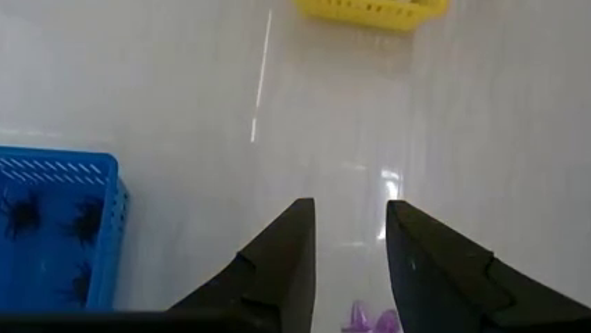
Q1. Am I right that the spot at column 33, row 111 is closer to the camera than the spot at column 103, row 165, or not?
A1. no

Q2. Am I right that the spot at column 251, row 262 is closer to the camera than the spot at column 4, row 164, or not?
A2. yes

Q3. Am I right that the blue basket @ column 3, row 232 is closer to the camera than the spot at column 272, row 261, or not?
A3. no

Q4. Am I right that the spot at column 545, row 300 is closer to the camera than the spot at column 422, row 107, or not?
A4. yes

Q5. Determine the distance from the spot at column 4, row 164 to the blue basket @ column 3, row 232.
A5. 5.3 cm

